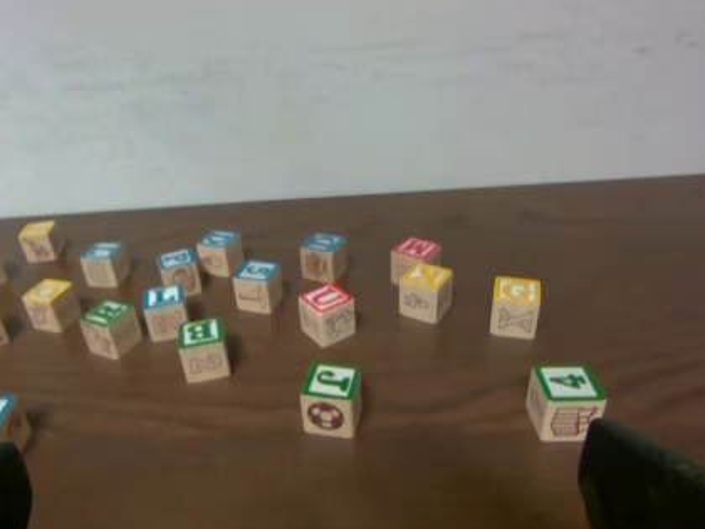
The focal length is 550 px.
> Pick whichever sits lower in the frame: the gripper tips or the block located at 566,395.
the gripper tips
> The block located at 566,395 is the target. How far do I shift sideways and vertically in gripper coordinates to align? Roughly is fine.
right by 6 inches, down by 4 inches
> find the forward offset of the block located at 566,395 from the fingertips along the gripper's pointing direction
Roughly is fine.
7 inches
